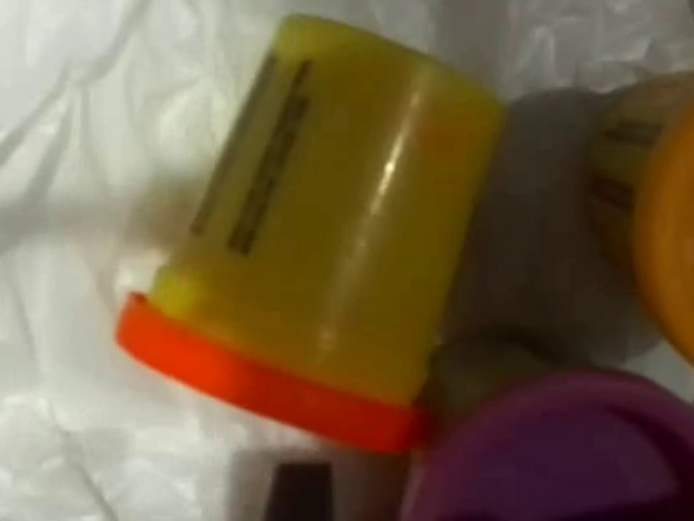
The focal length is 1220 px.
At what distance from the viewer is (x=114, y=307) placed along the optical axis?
0.212 m

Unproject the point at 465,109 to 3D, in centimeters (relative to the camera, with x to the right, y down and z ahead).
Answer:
(1.8, -2.2, 18.2)

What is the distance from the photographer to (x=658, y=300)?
17.0 cm

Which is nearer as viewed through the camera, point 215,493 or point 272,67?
point 272,67

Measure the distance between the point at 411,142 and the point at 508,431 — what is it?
44 mm

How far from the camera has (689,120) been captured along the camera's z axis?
169 mm

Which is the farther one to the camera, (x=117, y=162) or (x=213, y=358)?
(x=117, y=162)

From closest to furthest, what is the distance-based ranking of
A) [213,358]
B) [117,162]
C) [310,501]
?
[310,501] → [213,358] → [117,162]

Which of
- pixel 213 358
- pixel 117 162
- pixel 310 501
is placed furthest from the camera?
pixel 117 162

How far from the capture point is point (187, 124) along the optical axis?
8.20 inches

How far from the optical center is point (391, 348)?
18.1cm

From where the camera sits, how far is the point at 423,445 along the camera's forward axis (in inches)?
7.16

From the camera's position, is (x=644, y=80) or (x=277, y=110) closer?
(x=277, y=110)

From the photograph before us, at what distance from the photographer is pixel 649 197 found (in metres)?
0.170

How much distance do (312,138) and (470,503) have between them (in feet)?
0.189

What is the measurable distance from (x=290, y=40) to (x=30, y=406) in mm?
78

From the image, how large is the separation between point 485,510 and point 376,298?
0.114 feet

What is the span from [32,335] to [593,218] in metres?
0.099

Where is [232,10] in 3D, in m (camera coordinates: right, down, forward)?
(-0.019, -0.041, 0.206)

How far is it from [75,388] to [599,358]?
0.095 meters

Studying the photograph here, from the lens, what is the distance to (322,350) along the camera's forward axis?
0.175m

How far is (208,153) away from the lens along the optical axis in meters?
0.210

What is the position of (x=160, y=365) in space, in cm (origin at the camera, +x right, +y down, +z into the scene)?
(-2.7, 1.5, 17.7)
